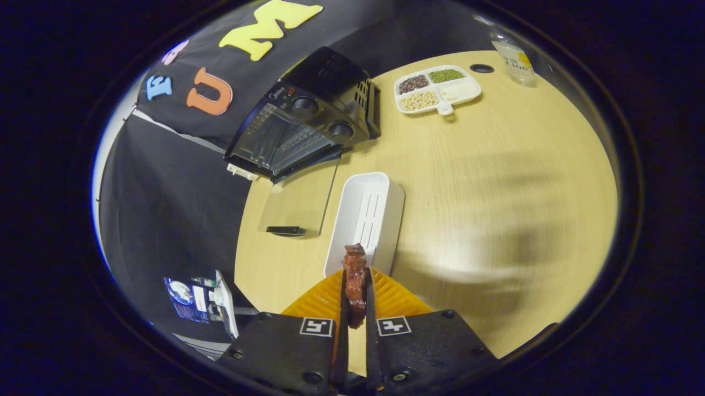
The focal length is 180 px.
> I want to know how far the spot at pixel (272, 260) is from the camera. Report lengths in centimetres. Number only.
39.1
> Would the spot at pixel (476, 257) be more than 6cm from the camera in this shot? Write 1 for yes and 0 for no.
1
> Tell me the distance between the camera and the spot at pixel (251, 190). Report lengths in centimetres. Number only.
76.0
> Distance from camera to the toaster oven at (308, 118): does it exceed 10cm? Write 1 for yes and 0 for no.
1
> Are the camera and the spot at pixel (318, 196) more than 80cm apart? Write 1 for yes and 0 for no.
0
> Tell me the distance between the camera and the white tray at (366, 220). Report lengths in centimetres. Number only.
24.2
